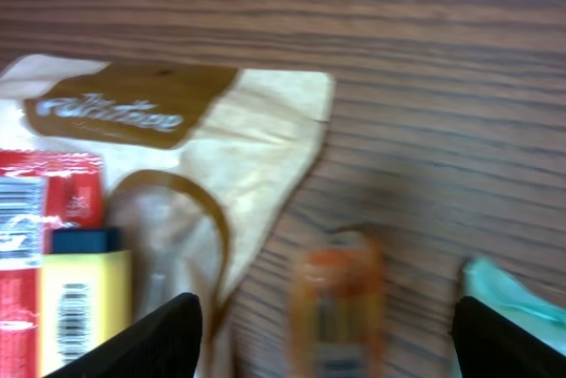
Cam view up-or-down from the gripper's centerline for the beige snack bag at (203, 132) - up
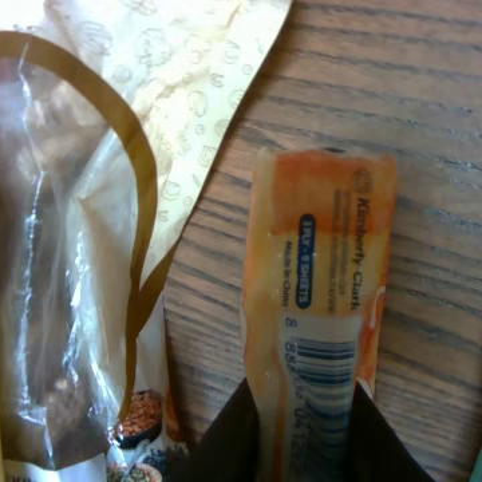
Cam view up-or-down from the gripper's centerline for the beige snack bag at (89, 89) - up
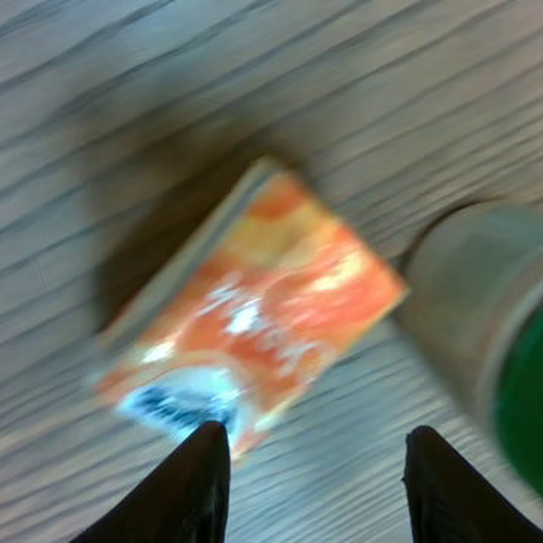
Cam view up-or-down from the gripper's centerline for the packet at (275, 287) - up
